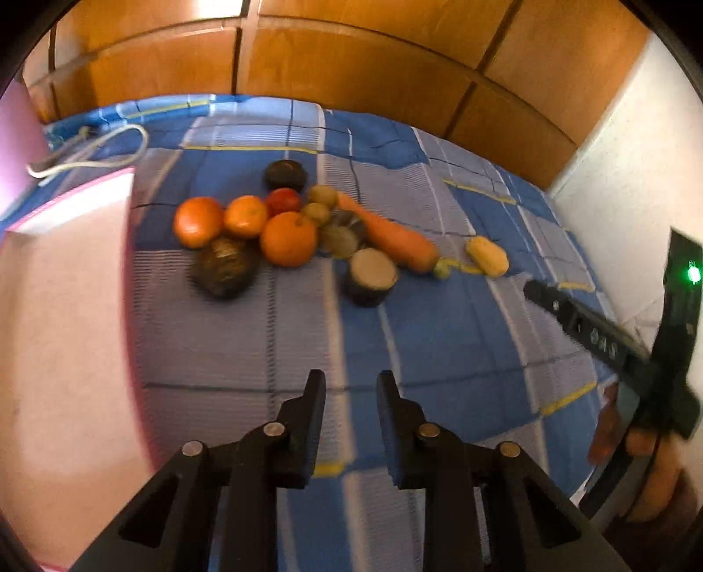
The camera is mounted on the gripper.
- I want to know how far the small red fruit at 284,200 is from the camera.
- roughly 207 mm
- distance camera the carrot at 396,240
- roughly 217 mm
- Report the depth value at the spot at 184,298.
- roughly 160 mm
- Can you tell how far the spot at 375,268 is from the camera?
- roughly 187 mm
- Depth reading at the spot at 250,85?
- roughly 297 mm
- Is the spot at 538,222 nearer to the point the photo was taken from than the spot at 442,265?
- no
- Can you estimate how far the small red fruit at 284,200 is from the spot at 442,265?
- roughly 144 mm
